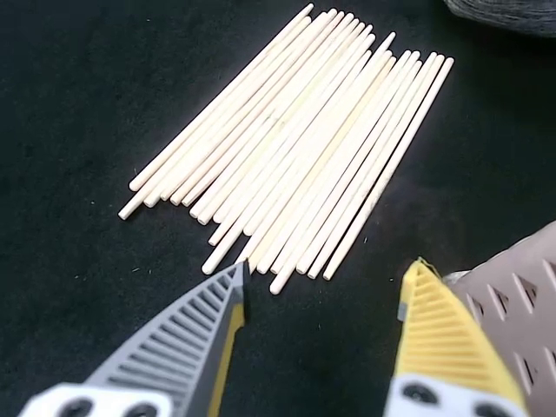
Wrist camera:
Which object lies further away from the lens, the point at <106, 28> or the point at <20, 340>?
[A] the point at <20, 340>
[B] the point at <106, 28>
Answer: [B]
Estimate how far from the lens the point at <164, 279> is.
[A] 19.2 centimetres
[B] 30.9 centimetres
Answer: [A]
Depth reading at the wooden chopsticks at <295, 148>?
[A] 41.1 centimetres
[B] 7.2 centimetres
[C] 12.9 centimetres
[D] 23.0 centimetres
Answer: [D]
Depth check: which is nearer the camera, the point at <260, 166> or the point at <514, 296>?
[A] the point at <260, 166>
[B] the point at <514, 296>
Answer: [B]
